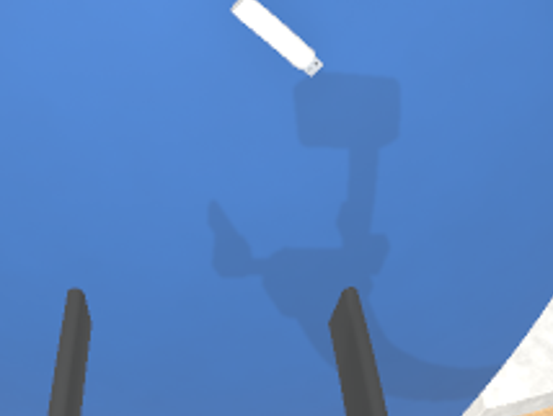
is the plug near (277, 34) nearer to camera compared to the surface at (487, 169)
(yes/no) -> yes
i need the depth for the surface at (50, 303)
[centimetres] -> 29.7 centimetres
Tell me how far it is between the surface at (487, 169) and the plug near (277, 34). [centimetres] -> 15.5 centimetres
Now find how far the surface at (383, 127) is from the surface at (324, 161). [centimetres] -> 3.6 centimetres
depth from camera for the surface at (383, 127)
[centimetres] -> 24.3 centimetres
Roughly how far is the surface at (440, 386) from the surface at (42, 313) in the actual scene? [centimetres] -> 39.4 centimetres
